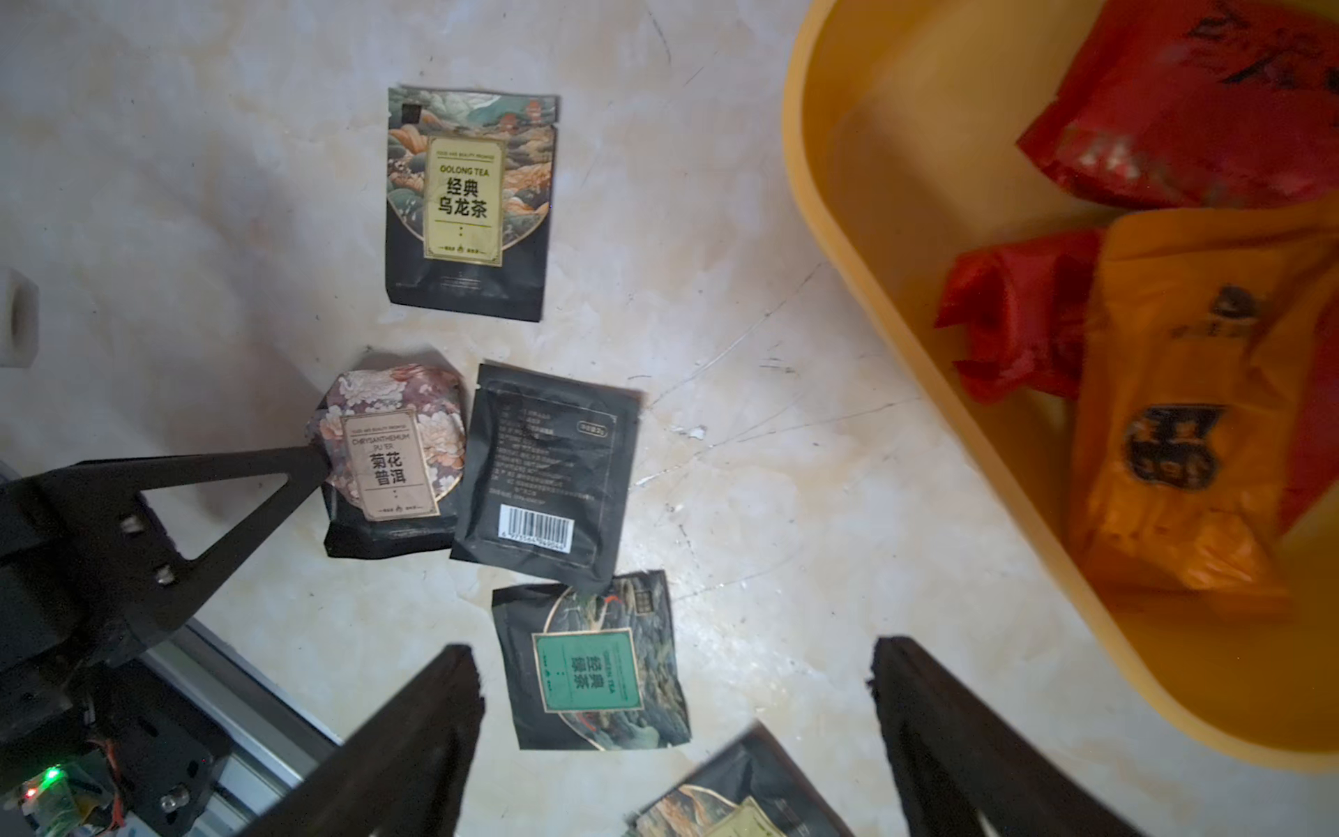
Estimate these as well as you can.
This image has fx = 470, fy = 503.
Prompt: need width of the green label @ 588,664
Give it in centimetres.
Response: 5.0 centimeters

Prompt: How far is the green label @ 588,664 from where the picture was taken? Give it in centimetres.
Response: 23.0 centimeters

